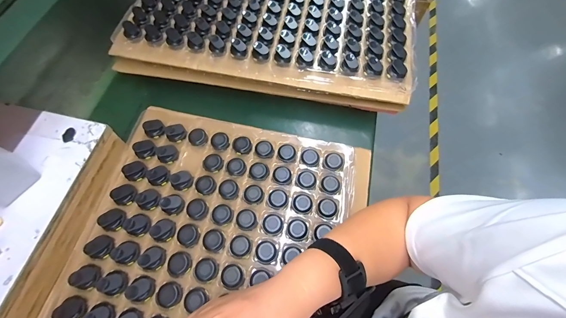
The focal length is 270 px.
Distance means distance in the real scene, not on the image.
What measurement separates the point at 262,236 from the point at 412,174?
1017mm

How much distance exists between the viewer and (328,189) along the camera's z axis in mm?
400

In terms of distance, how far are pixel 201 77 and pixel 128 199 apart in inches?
9.20

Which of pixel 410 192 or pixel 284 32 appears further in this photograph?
pixel 410 192

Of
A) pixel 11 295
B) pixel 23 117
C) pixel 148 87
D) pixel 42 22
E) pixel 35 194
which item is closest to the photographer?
pixel 11 295

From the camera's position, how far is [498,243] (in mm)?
201

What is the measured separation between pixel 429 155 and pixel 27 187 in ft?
4.469

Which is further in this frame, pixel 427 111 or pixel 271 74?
pixel 427 111

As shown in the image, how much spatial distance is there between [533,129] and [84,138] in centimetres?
184.6

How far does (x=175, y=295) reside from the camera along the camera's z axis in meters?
0.341

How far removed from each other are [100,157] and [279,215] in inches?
10.44

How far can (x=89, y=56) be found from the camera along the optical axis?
550mm

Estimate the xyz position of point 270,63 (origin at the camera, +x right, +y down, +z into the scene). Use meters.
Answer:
(-0.021, -0.157, 0.446)

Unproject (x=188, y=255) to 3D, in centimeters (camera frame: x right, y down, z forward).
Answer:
(-12.7, 12.9, 36.4)

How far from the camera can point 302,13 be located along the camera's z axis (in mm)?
499

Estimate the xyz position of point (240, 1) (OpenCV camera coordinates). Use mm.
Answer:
(-79, -294, 507)

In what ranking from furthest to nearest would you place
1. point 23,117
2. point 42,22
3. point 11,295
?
1. point 42,22
2. point 23,117
3. point 11,295

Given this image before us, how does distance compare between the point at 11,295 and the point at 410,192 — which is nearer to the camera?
the point at 11,295

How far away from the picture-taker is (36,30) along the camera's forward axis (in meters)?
0.548

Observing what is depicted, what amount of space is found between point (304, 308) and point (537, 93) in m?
1.930

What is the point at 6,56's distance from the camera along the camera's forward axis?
507 mm

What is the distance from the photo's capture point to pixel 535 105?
54.23 inches

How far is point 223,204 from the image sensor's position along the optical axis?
15.48 inches
